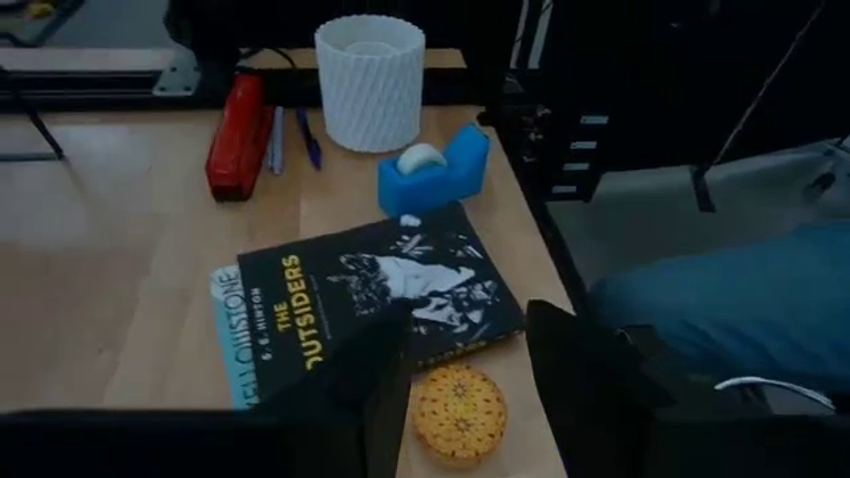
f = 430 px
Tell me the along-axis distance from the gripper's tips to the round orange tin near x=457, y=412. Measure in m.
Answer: It's 0.12 m.
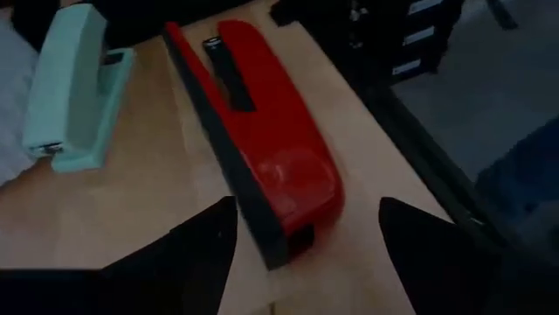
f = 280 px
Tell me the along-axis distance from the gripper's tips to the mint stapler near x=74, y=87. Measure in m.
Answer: It's 0.09 m.
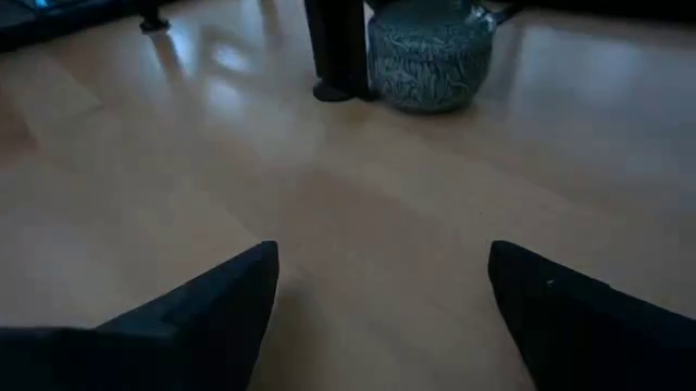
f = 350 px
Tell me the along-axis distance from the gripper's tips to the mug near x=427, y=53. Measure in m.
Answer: It's 0.08 m.
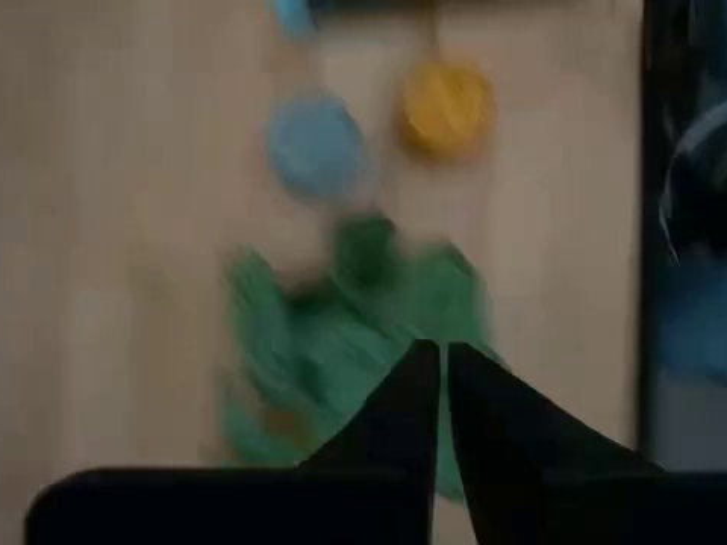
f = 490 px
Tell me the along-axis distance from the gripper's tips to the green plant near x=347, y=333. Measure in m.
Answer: It's 0.21 m.
